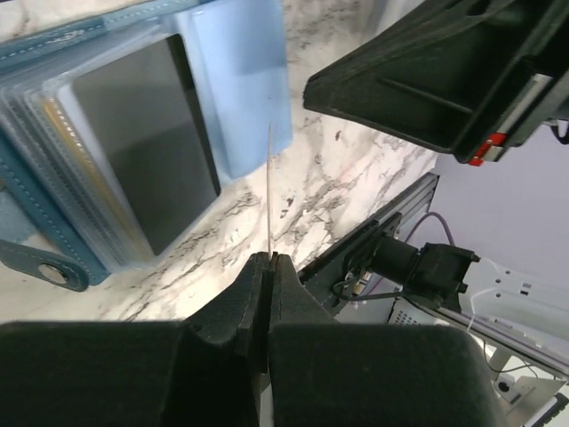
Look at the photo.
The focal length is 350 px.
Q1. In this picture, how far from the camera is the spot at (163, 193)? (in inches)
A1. About 6.2 inches.

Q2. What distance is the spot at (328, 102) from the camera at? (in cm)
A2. Roughly 17.1 centimeters.

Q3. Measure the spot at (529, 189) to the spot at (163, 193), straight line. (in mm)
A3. Somewhere around 720 millimeters.

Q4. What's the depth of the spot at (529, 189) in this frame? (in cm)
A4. About 65.7 centimeters from the camera.

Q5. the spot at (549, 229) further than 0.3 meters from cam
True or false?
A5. True

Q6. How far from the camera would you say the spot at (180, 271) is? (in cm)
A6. 21.9 centimeters or so.

